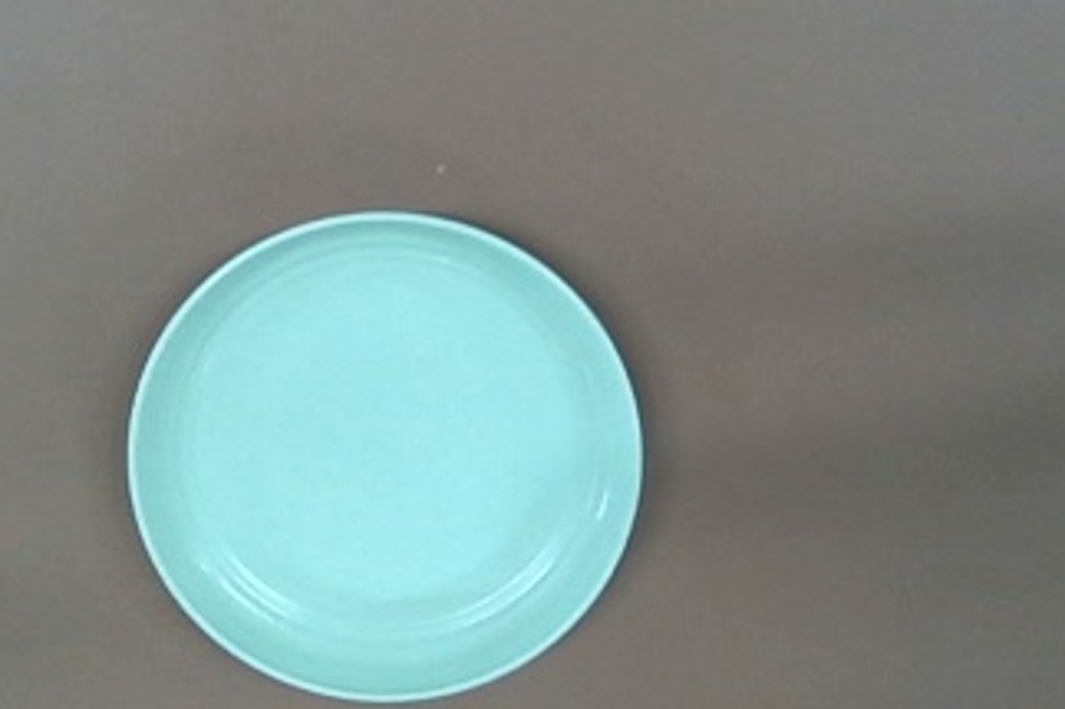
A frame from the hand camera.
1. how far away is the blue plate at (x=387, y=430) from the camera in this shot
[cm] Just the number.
51.1
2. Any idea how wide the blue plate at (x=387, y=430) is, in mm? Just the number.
198
